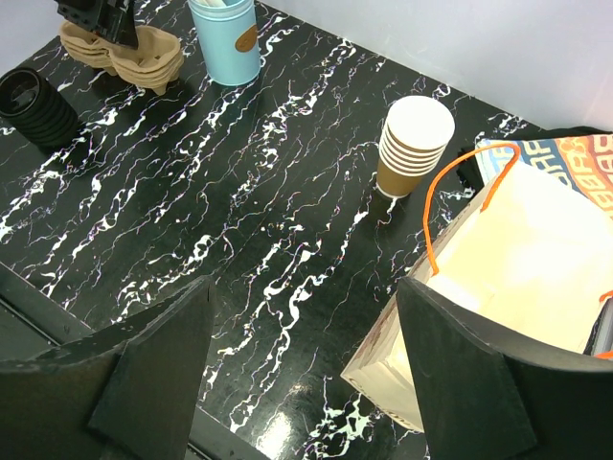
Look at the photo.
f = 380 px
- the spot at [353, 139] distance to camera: 66.8 centimetres.
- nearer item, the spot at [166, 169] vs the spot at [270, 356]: The spot at [270, 356].
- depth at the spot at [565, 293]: 30.9 centimetres.
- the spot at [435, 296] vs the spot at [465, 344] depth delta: 3.3 centimetres.
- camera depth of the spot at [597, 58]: 55.7 centimetres.
